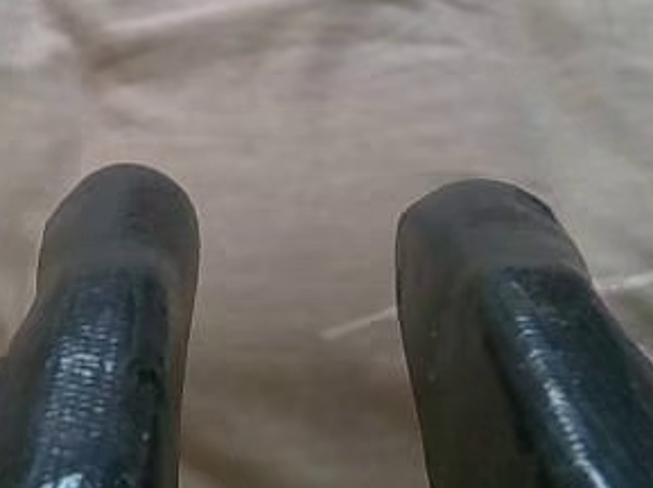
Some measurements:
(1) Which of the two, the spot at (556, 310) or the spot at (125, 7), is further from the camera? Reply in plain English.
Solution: Ranking the spot at (556, 310) and the spot at (125, 7) by depth, the farther comes out as the spot at (125, 7).
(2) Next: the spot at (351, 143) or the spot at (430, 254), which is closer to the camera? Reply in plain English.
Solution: Between the spot at (351, 143) and the spot at (430, 254), the one more in the foreground is the spot at (430, 254).
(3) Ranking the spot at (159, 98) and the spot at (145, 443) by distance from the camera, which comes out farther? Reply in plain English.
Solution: In terms of distance to the camera, between the spot at (159, 98) and the spot at (145, 443) the larger belongs to the spot at (159, 98).
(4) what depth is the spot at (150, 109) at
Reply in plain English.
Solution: Seen from the camera, the spot at (150, 109) lies at a depth of 27.0 cm.
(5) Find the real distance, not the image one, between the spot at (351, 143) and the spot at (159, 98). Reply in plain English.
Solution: In the real scene, the spot at (351, 143) and the spot at (159, 98) are separated by 6.0 cm, point to point.
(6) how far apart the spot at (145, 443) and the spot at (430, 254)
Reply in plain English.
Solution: The segment joining the spot at (145, 443) and the spot at (430, 254) has a length of 4.1 cm.
